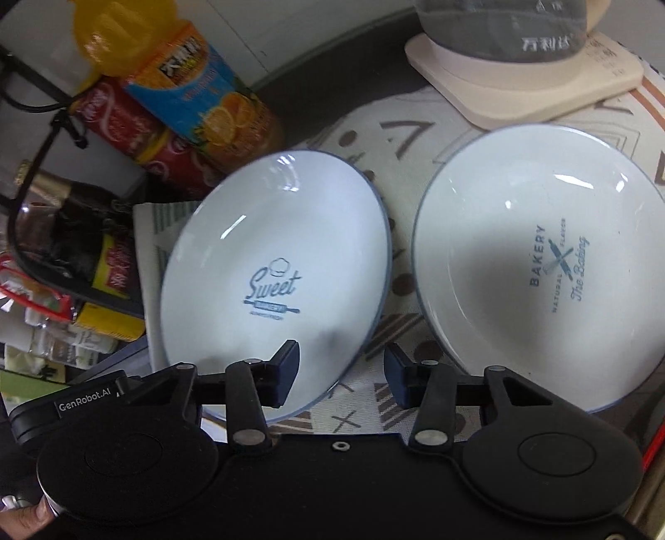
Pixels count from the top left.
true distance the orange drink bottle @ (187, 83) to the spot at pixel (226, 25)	4.1 inches.
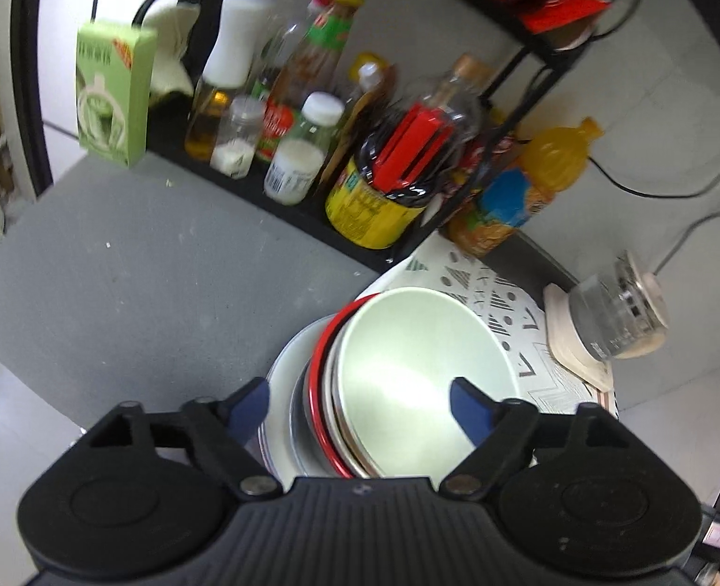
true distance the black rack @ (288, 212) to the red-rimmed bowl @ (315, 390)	9.6 inches.
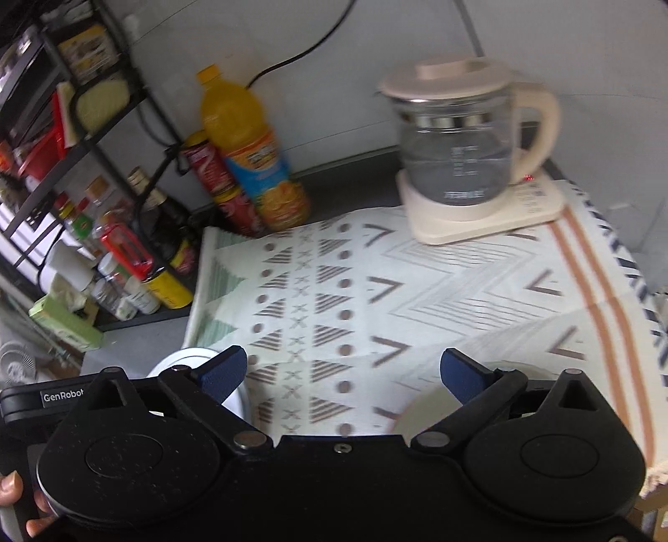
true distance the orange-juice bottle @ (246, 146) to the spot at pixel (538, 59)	18.6 inches.
